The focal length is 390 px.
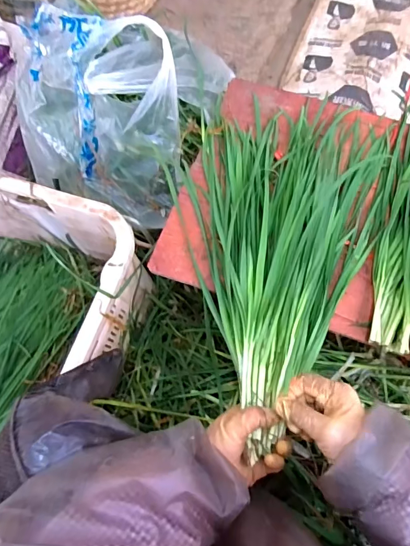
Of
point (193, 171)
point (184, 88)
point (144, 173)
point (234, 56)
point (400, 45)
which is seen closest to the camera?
point (193, 171)

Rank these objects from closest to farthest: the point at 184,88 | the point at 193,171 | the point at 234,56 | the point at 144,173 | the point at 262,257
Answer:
the point at 262,257 < the point at 193,171 < the point at 184,88 < the point at 144,173 < the point at 234,56

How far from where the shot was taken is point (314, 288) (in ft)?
1.691

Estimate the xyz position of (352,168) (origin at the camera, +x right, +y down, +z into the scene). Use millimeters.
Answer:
(232, -163, 585)

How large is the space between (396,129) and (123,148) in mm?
476

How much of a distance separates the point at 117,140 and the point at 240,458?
0.566m

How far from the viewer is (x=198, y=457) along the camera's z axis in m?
0.414

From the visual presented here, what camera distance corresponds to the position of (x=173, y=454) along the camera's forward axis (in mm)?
402

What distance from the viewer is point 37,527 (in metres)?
0.367

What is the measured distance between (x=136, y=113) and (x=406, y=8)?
92.1 centimetres

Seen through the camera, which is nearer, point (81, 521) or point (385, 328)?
point (81, 521)

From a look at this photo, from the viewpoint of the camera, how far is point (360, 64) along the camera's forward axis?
3.204 ft

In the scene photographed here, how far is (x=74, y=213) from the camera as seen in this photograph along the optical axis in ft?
2.154

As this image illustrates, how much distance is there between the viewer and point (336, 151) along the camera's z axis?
1.954 feet

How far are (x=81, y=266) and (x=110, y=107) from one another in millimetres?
335

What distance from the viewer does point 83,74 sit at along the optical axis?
64.1 cm

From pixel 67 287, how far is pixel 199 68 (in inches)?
19.66

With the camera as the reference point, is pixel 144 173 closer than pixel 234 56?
Yes

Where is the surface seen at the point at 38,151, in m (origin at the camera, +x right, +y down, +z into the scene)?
(-0.328, -0.244, 0.802)

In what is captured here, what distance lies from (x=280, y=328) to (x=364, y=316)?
0.131m

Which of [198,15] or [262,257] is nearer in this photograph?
[262,257]

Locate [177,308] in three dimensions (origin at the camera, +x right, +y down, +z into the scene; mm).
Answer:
(-51, 70, 780)

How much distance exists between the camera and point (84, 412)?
433mm
